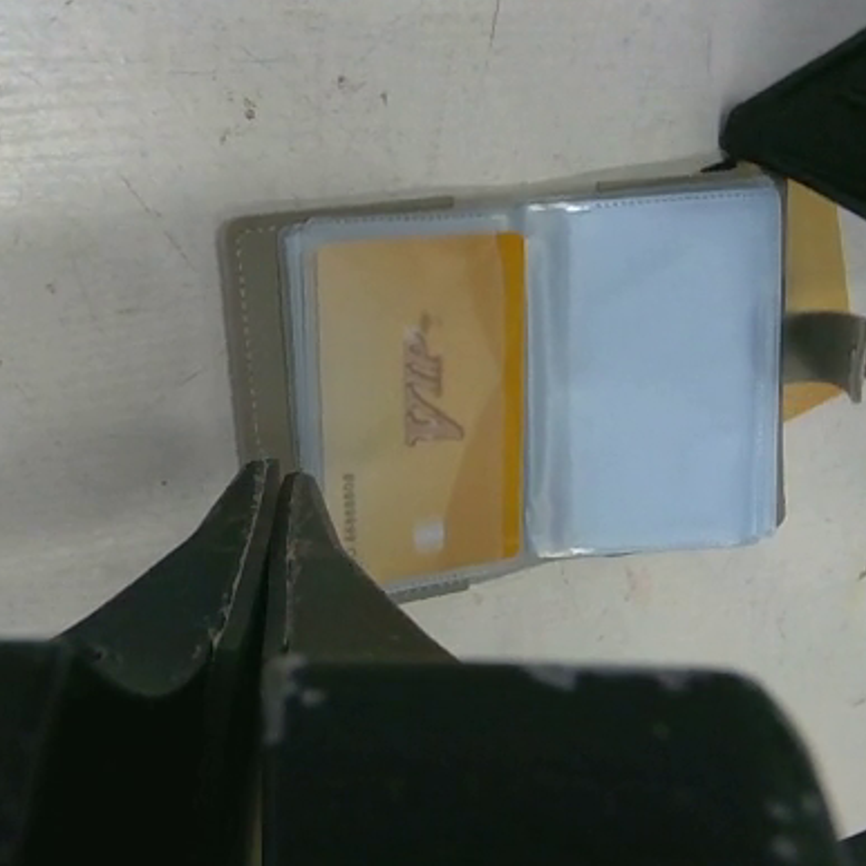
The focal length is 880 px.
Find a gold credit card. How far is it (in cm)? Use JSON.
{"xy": [419, 312], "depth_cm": 20.8}
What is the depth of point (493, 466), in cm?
22.2
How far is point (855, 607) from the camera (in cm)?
30.1
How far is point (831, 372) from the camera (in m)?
0.258
